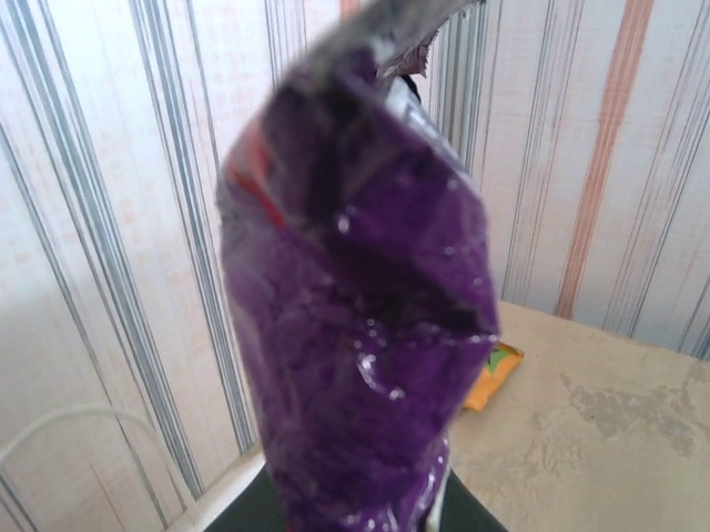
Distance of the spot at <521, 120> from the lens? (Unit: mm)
~749 mm
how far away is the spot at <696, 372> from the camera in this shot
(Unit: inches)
~25.7 in
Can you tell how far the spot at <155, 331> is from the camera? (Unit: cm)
~40.6 cm
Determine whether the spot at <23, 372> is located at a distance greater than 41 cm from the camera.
no
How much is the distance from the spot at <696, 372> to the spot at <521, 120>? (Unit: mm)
~485 mm
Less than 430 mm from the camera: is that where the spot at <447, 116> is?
no
